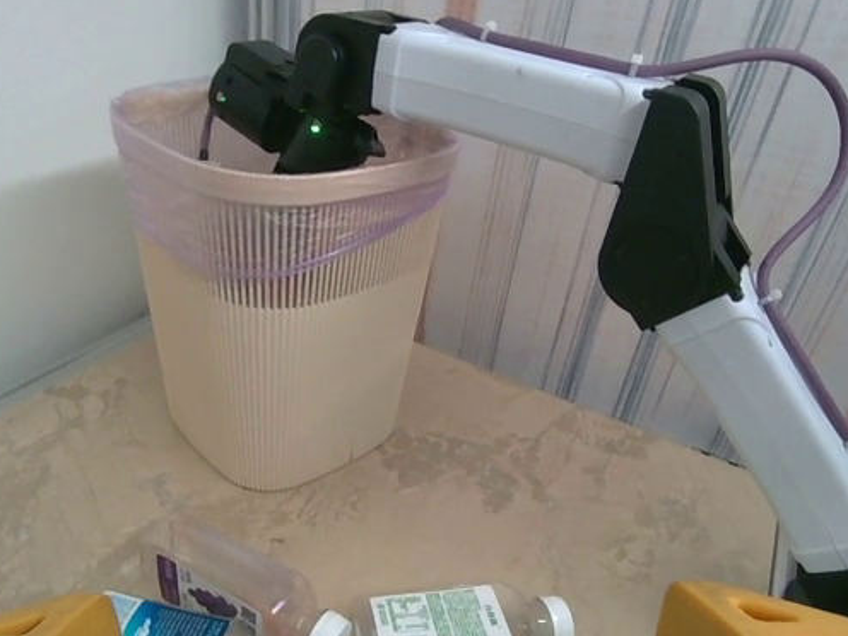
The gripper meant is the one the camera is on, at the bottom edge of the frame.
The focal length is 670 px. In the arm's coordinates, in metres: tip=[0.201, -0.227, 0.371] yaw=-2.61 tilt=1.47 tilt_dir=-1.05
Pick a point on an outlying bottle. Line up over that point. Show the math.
Outlying bottle: pixel (204, 571)
Going straight down, the gripper lands: below the image
Gap right in the image ~ -0.098 m
Gap up in the image ~ 0.252 m
Image right, in the arm's axes = (cos(yaw), sin(yaw)) = (cos(-2.61), sin(-2.61)) = (-0.862, -0.507)
Image up, in the arm's axes = (-sin(yaw), cos(yaw)) = (0.507, -0.862)
Move = gap right * image right + gap up * image up = -0.098 * (-0.862, -0.507) + 0.252 * (0.507, -0.862) = (0.212, -0.168) m
Target = tip + move = (0.201, -0.227) + (0.212, -0.168) = (0.413, -0.395) m
Length of the move = sqrt(0.212**2 + (-0.168)**2) = 0.270 m
Lined up before moving (within 0.02 m)? 0.270 >= 0.02, so no
